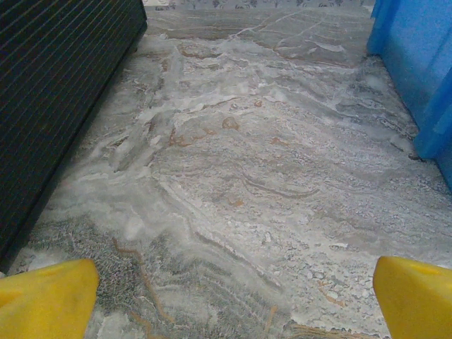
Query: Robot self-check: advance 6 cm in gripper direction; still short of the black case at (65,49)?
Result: yes
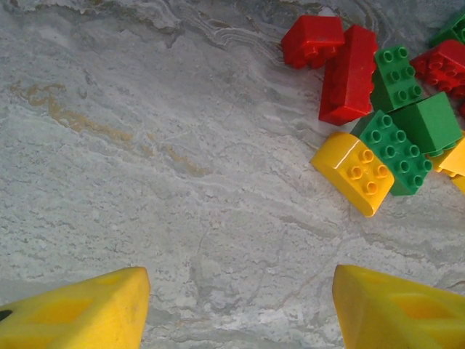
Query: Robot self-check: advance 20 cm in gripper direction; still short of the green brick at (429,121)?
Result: no
